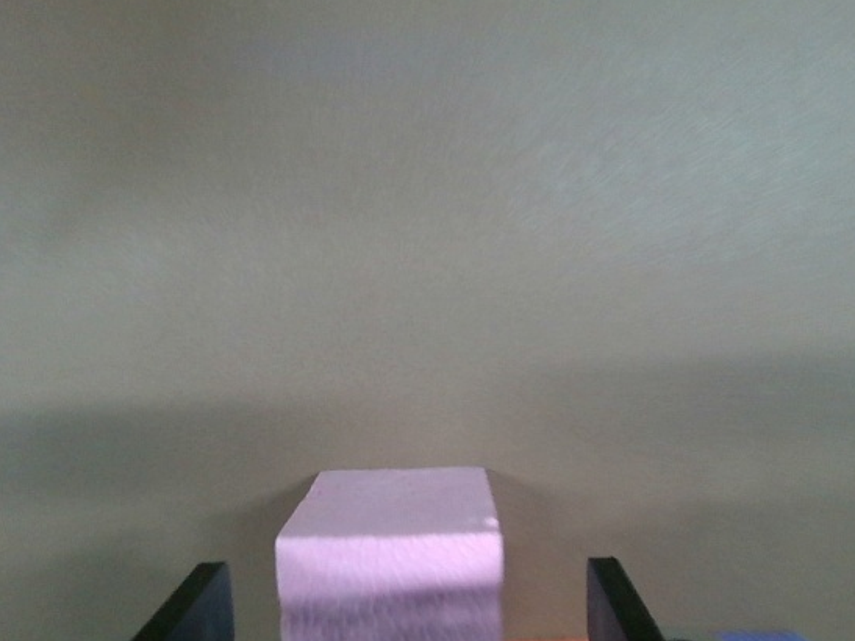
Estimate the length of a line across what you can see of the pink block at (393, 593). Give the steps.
Actual size ≈ 5.9 cm
Endpoints: (280, 595), (499, 593)
Size in the image = √((499 − 280)² + (595 − 593)²) = 219 px
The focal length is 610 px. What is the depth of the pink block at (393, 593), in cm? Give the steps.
Distance = focal length × actual size ÷ size in the image = 610 × 5.9 ÷ 219 = 16.4 cm
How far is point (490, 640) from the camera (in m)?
0.165
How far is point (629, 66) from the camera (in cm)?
21.2
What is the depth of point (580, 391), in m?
0.224
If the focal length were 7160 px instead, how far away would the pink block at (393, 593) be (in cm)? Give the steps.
Distance = focal length × actual size ÷ size in the image = 7160 × 5.9 ÷ 219 = 192.9 cm
